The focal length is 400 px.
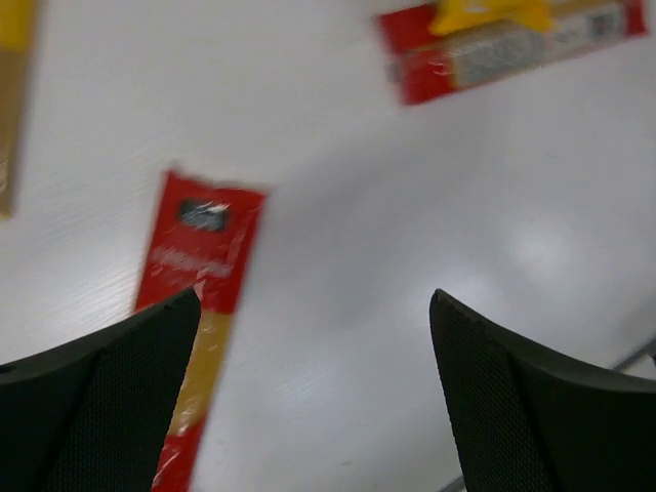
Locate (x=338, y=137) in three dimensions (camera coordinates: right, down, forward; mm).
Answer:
(10, -103, 371)

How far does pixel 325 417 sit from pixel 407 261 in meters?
0.168

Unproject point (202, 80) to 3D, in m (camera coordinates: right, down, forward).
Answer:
(-0.108, -0.146, 0.344)

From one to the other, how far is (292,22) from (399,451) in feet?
1.378

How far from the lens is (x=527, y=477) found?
0.250 feet

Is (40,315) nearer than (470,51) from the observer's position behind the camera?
Yes

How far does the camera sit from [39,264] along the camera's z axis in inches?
12.80

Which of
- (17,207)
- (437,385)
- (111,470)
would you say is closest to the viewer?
(111,470)

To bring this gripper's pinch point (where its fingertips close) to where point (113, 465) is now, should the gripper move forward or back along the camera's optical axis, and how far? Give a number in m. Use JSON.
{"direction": "back", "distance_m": 0.058}

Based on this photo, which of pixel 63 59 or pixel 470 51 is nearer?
pixel 63 59

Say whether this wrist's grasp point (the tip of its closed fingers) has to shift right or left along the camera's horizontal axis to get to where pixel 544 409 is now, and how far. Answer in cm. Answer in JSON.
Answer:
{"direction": "right", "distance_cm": 4.3}

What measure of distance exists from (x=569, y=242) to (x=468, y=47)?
228mm

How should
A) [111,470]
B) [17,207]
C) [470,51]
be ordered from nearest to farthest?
[111,470]
[17,207]
[470,51]

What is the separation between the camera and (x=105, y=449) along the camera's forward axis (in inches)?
3.46

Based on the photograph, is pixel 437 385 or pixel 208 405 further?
pixel 437 385

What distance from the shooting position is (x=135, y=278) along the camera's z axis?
1.117ft

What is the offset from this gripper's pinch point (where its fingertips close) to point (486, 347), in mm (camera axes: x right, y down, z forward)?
(43, 6, -57)

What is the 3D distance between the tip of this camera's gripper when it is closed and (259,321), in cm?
22.7

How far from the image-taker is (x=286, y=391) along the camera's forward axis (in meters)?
0.373

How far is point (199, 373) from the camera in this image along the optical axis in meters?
0.334

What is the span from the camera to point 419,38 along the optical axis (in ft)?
1.162

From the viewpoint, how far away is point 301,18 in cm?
35.9

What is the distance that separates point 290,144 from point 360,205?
85 mm

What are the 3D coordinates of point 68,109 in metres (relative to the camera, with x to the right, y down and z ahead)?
(-0.211, -0.114, 0.324)

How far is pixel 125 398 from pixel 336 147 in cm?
30.9

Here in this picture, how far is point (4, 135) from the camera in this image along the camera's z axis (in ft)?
1.007

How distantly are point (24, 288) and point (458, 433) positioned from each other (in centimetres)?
35.4
